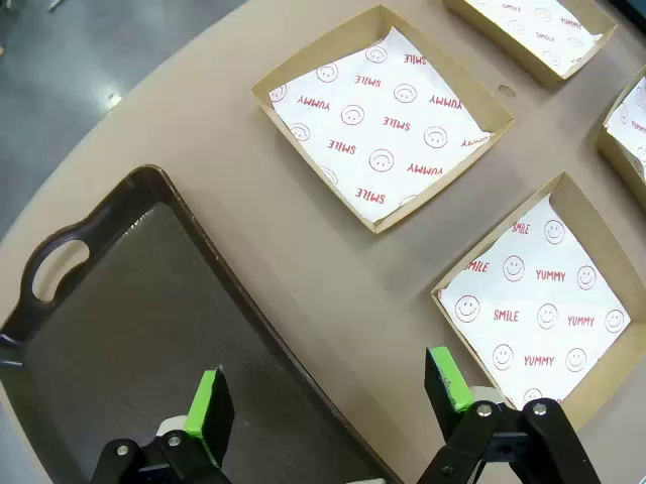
How far into the scene is pixel (267, 224), counting from the camera?
[1] 10 inches
[2] 20 inches
1
Range to pixel (260, 262)?
[1] 18 inches
[2] 10 inches
2
If I'm looking through this camera, how far away is pixel (300, 21)?
[1] 21 inches
[2] 11 inches
2
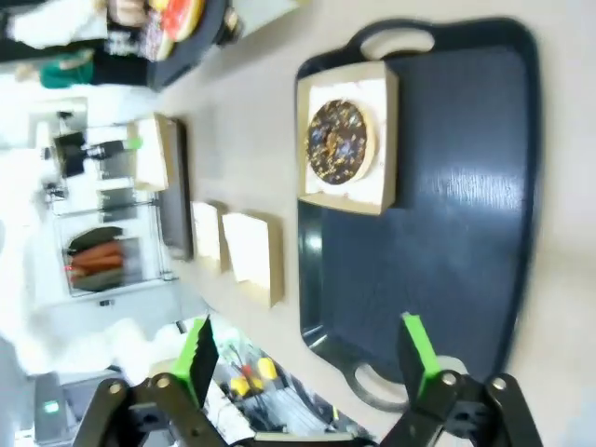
How far into the scene is pixel (566, 166), counting from the camera?
[1] 17 inches
[2] 8 inches
[3] 12 inches
2
Range to pixel (364, 231)?
[1] 8 inches
[2] 4 inches
[3] 15 inches
[4] 29 inches
3
If I'm looking through this camera, how far away is pixel (526, 312)?
[1] 14 inches
[2] 9 inches
2
